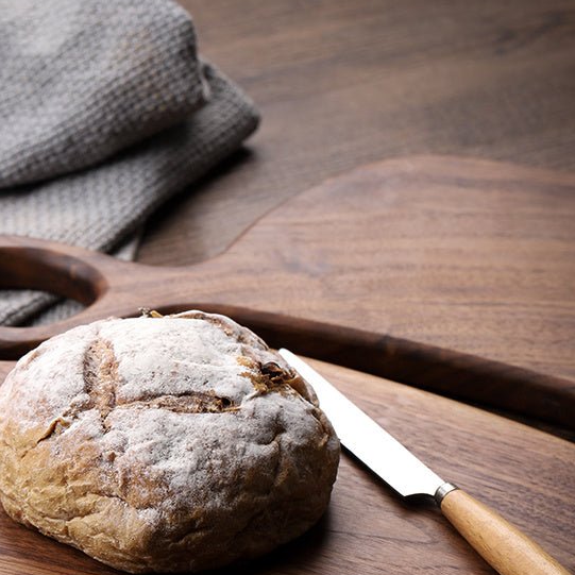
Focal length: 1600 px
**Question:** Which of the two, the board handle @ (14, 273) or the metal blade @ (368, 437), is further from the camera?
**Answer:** The board handle.

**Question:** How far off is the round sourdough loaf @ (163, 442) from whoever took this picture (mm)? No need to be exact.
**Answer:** Roughly 575 mm.

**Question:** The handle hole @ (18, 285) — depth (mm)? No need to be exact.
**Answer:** Roughly 761 mm.

